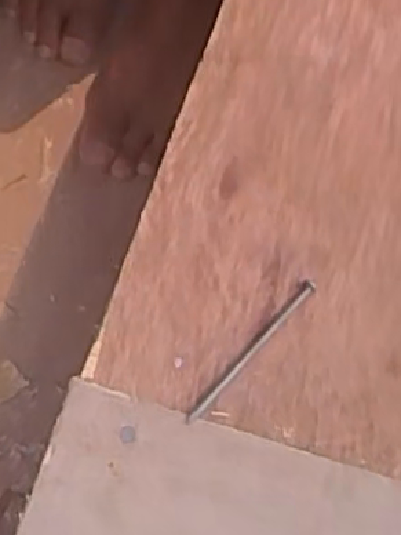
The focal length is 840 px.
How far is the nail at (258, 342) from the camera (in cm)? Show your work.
Edges: (312, 281), (185, 422)
Physical size ≈ 7.7 cm
Size in pixels = √((312 − 185)² + (422 − 281)²) = 190 px
Distance from the camera = focal length × physical size ÷ size in pixels = 840 × 7.7 ÷ 190 = 34.0 cm
